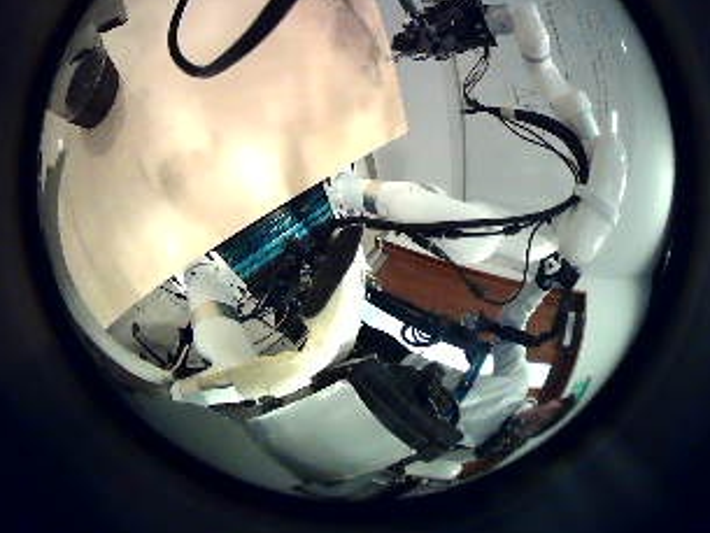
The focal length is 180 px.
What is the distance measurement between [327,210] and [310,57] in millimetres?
428

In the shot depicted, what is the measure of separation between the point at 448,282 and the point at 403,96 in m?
1.50

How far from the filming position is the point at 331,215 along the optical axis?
52.8 cm

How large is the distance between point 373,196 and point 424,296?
1.30m

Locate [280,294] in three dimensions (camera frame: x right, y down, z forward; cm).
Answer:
(-22.4, 9.9, 55.7)

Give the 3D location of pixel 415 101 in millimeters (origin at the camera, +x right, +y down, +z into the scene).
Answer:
(398, -959, 708)

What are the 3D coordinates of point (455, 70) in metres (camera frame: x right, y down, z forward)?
(0.568, -0.930, 0.433)

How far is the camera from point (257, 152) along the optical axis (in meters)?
0.27

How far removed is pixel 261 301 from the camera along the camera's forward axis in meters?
0.52

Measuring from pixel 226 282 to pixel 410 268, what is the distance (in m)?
1.55

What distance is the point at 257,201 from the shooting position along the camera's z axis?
32.0 centimetres

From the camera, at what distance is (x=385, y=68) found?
0.33 metres

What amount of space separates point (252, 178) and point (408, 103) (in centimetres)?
110.1

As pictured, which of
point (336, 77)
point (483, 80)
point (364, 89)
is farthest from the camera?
point (483, 80)

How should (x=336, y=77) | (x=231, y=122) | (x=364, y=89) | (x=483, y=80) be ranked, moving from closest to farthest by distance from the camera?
1. (x=231, y=122)
2. (x=336, y=77)
3. (x=364, y=89)
4. (x=483, y=80)

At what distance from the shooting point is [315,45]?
0.18 metres

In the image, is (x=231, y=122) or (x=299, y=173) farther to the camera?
(x=299, y=173)

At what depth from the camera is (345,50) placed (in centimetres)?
21.9

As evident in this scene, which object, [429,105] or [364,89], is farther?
[429,105]

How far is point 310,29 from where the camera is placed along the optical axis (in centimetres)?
13.8

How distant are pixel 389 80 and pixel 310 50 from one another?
0.34 metres

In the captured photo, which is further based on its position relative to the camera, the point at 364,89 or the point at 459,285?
the point at 459,285

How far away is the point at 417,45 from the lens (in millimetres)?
161
